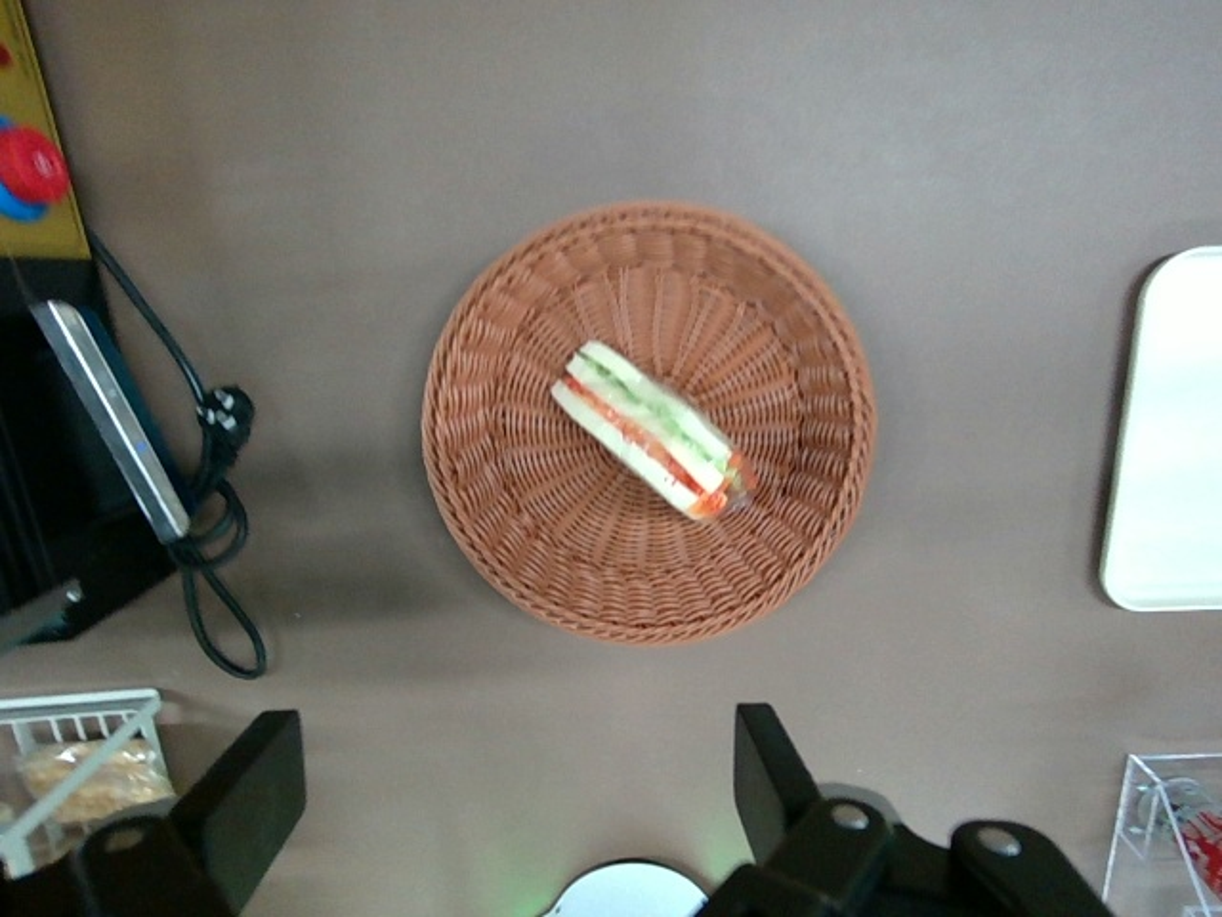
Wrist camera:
**Determine whether the round reddish-brown basket at pixel (516, 516) is narrower than 39 centimeters. Return a boolean.**
true

**Which is farther out, the sandwich at pixel (650, 430) or the round reddish-brown basket at pixel (516, 516)? Tell me briefly.**
The round reddish-brown basket is deeper.

**Along whichever side is longest, how long is the sandwich at pixel (650, 430)? Tell me briefly.**
About 15.6 centimeters.

**check: width of the sandwich at pixel (650, 430) < 9 centimeters? Return a boolean.**
true

**From this vantage point, how far off is the cream tray at pixel (1165, 438)? Tell me briefly.**
The camera is 53.2 centimeters from the cream tray at pixel (1165, 438).

